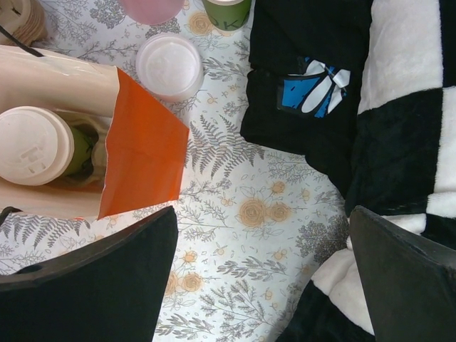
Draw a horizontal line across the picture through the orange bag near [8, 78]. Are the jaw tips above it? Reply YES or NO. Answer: NO
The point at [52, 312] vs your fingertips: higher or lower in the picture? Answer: lower
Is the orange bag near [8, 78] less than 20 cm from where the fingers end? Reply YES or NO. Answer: NO
